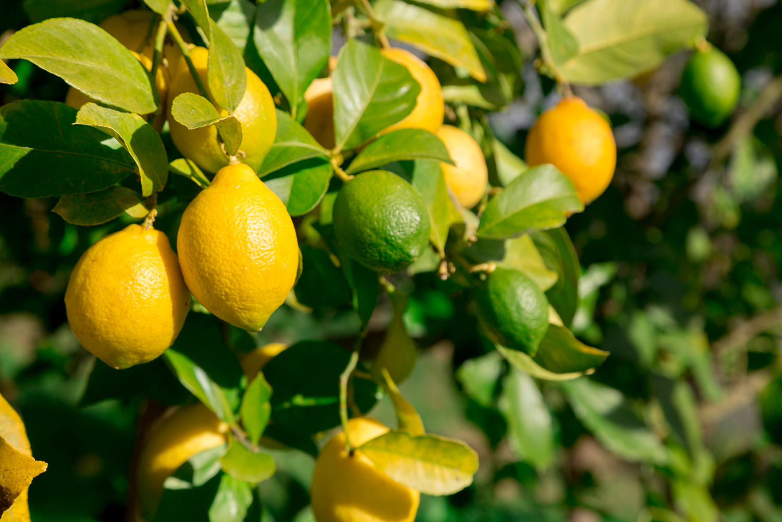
The estimated depth of the citrus fruit @ (237,248) from the camera is thirty-six centimetres.
From the viewpoint of this photo, the shaded leaf @ (100,206) is thirty-eight centimetres away.
The glossy leaf @ (423,461) and the citrus fruit @ (237,248) are eighteen centimetres apart.
From the lens, the glossy leaf @ (423,461) is about forty-four centimetres away.
From the viewpoint of this photo, the green lime @ (381,222) is thirty-nine centimetres away.
The spot at (54,59) lies at roughly thirty-five centimetres from the camera.
The distance between the lens and the spot at (176,301) is thirty-eight centimetres.
Measured in 3D, the distance from the spot at (127,77) to the shaded leaf @ (100,206) is seven centimetres.
